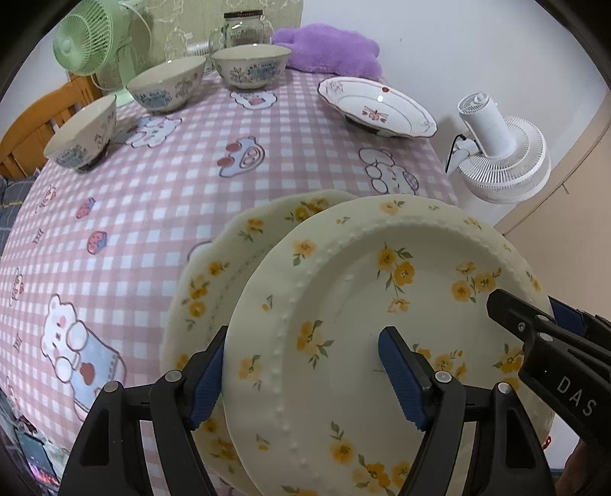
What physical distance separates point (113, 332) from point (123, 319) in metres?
0.015

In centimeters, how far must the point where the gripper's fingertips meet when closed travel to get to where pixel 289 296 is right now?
3.6

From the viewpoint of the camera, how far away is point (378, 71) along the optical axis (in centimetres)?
33.3

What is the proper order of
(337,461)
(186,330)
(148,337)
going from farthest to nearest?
(148,337), (186,330), (337,461)

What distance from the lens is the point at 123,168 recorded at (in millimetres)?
198

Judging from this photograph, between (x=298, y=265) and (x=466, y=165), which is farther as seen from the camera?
(x=466, y=165)

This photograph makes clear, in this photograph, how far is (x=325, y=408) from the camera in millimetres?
100

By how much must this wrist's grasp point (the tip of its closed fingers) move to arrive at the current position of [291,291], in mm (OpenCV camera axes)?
(-7, -24, -26)

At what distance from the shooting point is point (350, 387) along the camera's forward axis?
0.110 m

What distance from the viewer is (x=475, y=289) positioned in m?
0.128

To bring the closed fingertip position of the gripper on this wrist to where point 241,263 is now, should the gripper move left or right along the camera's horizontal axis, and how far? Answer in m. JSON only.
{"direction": "left", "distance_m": 0.042}

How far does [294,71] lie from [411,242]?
42.9 cm

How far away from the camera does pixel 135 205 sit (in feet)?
0.588

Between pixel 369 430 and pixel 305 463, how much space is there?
0.143 feet

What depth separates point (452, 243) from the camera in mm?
127

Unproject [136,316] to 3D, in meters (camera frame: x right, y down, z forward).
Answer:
(-0.130, 0.038, 0.141)

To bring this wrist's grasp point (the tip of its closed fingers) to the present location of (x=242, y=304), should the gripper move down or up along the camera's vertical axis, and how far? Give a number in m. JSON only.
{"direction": "up", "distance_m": 0.018}

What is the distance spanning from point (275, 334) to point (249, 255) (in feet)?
0.221

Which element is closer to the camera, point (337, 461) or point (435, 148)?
point (337, 461)

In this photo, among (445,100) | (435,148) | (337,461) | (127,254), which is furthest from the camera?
(435,148)

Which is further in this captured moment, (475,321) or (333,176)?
(333,176)

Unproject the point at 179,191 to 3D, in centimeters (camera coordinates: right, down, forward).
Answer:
(-12.2, -7.1, 19.0)

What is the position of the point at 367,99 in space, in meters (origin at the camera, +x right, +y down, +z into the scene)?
(0.094, -0.267, 0.298)

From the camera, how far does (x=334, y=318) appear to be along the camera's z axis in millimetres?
120

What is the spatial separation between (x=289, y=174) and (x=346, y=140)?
0.095m

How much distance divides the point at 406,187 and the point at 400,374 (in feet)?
0.671

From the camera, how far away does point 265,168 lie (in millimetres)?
212
